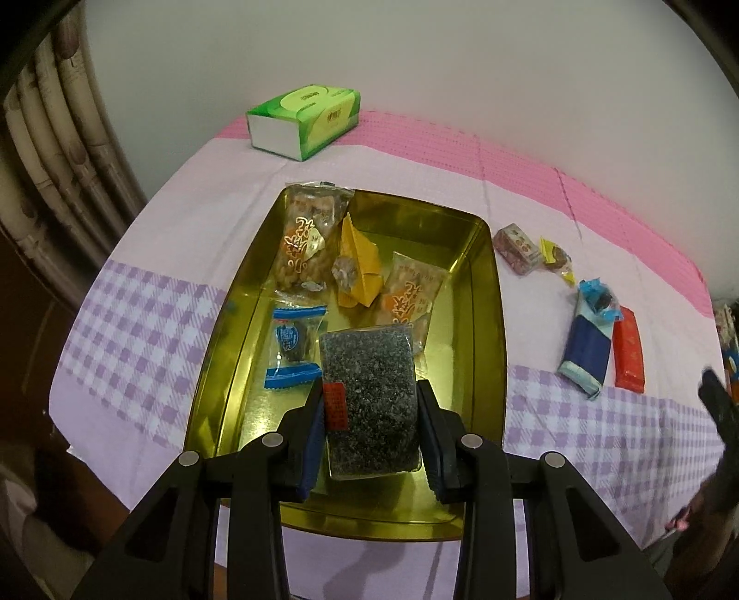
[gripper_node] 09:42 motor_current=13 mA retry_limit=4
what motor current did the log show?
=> the motor current was 13 mA.
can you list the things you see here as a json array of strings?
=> ["gold tray", "dark speckled snack pack", "clear snack packs", "yellow packet", "blue-ended packet", "green and white box", "red packet", "dark blue packet", "small wrapped snacks", "tablecloth", "curtain", "gripper"]
Looking at the dark speckled snack pack at [369, 396], how wide is it (mm)? Leave out the unit.
=> 34
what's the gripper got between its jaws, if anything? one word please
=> snack
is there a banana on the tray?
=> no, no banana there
